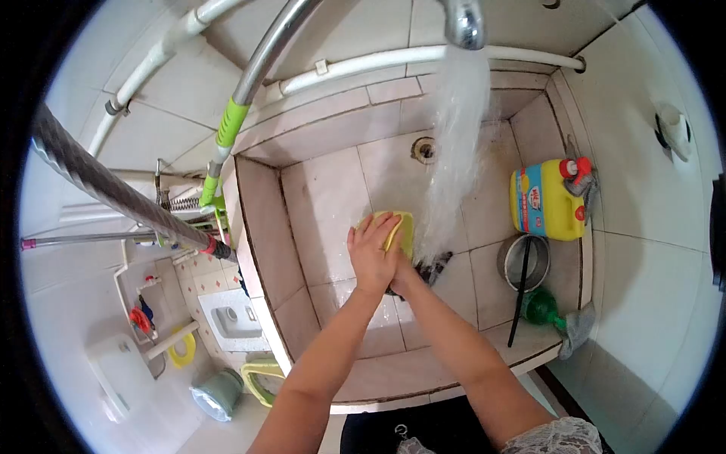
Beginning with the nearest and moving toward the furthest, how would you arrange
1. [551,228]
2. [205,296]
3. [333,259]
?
1. [551,228]
2. [333,259]
3. [205,296]

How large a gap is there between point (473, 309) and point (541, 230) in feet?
0.86

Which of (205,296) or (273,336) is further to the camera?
(205,296)

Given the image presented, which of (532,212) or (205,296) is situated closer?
(532,212)

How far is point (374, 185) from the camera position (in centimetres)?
51.8

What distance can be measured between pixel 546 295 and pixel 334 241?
1.755 ft

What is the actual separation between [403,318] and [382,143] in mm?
418

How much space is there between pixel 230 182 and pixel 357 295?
0.30 m

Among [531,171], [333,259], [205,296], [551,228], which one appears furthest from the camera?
[205,296]

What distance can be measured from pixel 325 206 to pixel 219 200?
0.819 feet

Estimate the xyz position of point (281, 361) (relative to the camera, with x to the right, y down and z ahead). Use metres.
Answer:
(-0.183, 0.250, 0.378)

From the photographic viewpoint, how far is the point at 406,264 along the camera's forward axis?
39.5 centimetres

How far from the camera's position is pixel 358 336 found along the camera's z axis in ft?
1.08

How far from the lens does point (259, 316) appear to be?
1.220ft

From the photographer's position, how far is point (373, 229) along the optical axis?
1.264 ft

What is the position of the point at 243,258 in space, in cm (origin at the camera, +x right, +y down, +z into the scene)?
(-23.6, 4.5, 36.6)

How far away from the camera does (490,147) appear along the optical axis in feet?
1.62

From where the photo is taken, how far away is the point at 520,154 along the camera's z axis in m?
0.48

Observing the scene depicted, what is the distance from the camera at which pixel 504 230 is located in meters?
0.51

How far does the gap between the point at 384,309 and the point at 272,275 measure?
27.6 cm

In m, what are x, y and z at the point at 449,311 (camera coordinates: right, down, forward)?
(0.122, 0.127, 0.353)

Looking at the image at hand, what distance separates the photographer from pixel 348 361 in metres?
0.31
